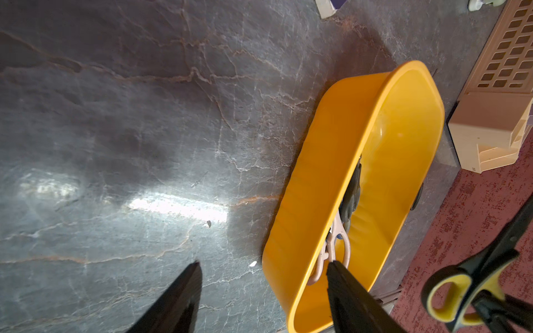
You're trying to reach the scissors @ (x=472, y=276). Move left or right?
Going by the photo, right.

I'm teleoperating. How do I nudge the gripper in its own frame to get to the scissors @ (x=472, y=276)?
Move the gripper 7.2 in to the right, 2.7 in down and 1.6 in forward.

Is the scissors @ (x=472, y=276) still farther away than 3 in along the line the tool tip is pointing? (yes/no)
no

